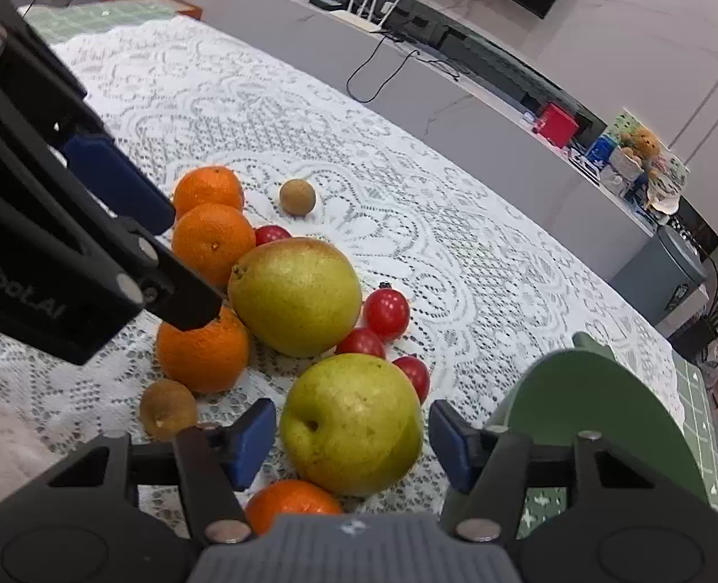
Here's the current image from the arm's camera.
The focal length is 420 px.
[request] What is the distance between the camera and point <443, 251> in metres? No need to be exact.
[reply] Roughly 0.4 m.
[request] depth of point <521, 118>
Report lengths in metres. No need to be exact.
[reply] About 1.5 m.
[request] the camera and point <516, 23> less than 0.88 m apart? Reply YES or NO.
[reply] NO
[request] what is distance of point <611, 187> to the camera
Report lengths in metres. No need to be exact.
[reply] I'd estimate 1.4 m.
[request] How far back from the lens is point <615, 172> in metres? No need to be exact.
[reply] It's about 1.4 m away.
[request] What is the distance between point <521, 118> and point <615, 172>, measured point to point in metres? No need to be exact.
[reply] That's roughly 0.4 m.
